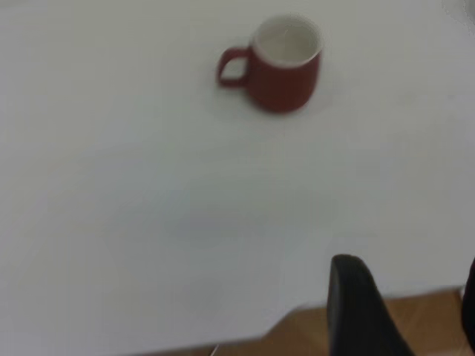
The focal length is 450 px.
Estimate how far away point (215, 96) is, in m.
0.576
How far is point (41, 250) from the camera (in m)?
0.471
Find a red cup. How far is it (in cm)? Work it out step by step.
Position in the image: (278, 66)
Edges: (252, 101), (299, 16)
Apparent size = √((299 - 252)² + (101 - 16)²) = 97 px
Physical size ≈ 11.2 cm
Depth = focal length · physical size / apparent size = 450 · 11.2 / 97 = 52.0 cm
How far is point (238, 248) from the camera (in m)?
0.486
